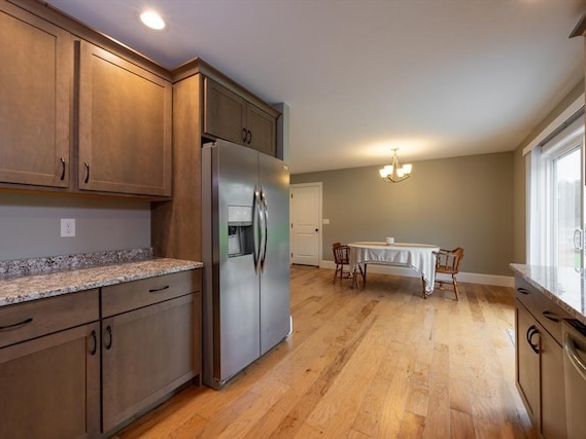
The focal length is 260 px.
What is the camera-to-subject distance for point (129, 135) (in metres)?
1.82

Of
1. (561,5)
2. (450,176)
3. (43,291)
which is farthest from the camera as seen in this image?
(450,176)

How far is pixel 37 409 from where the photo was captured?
47.0 inches

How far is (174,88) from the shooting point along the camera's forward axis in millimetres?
2061

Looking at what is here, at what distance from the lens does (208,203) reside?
1.87m

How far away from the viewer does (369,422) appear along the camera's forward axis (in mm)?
1557

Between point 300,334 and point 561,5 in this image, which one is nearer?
point 561,5

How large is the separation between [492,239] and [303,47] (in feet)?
15.7

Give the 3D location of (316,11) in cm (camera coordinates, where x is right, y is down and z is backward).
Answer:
(14, -119, -151)

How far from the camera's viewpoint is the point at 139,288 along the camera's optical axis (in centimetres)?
155

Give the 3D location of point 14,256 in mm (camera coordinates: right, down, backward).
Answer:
(-1609, 215, -1596)

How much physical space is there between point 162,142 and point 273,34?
1090 millimetres

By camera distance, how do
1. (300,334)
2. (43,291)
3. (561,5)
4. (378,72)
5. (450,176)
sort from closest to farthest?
(43,291) < (561,5) < (378,72) < (300,334) < (450,176)

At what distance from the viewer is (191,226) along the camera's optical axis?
6.46ft

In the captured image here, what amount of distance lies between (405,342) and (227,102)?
271 centimetres

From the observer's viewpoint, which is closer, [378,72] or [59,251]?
[59,251]

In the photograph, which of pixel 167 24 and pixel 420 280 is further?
pixel 420 280

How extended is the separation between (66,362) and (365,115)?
317 centimetres

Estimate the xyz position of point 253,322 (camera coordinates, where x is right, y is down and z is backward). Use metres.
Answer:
(-0.31, 0.82, -2.13)

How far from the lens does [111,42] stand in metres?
1.70

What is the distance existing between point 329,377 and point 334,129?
2.84 metres

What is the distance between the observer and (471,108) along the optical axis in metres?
2.78

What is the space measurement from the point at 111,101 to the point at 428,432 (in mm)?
2757
